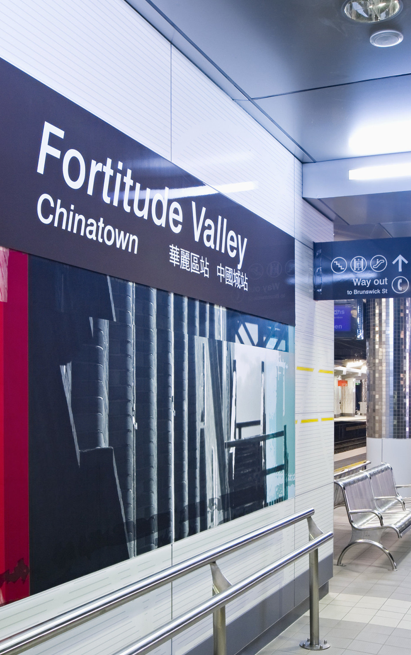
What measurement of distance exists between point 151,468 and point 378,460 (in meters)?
8.00

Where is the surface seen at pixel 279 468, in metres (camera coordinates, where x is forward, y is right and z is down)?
(5.28, 0.51, 0.97)

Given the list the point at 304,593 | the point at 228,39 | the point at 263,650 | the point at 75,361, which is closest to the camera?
the point at 75,361

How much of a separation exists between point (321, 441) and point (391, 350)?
5.83m

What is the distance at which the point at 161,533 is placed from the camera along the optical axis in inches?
143

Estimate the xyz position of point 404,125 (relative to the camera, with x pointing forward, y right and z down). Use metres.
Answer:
(4.97, 1.30, -1.31)

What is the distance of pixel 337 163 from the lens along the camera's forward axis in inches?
229

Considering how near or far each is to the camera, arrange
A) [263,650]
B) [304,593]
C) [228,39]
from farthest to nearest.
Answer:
[304,593]
[263,650]
[228,39]

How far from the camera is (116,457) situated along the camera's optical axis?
3.26 metres

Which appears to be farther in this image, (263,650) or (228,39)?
(263,650)

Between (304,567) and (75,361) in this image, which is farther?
(304,567)

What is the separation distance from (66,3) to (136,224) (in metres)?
0.94

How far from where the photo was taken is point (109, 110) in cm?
334

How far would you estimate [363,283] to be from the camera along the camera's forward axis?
19.5ft

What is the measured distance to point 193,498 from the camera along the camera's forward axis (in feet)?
13.1

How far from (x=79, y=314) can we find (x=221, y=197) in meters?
1.67

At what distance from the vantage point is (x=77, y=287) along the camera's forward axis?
3.02 m

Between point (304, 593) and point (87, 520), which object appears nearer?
point (87, 520)

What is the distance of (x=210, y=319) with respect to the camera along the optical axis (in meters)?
4.26

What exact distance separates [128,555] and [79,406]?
0.78 meters

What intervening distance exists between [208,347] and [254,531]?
1080 millimetres

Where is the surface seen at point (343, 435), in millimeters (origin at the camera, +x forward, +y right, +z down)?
(24946, 4521, 3551)

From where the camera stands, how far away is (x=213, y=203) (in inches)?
169
